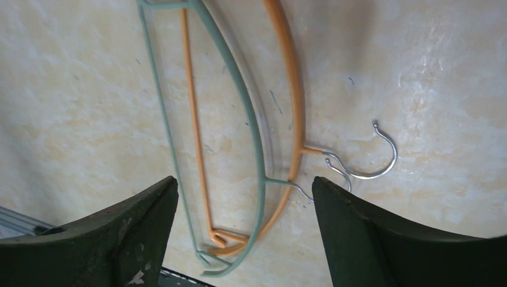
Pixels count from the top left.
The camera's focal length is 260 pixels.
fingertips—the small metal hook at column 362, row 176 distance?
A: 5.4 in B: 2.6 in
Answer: A
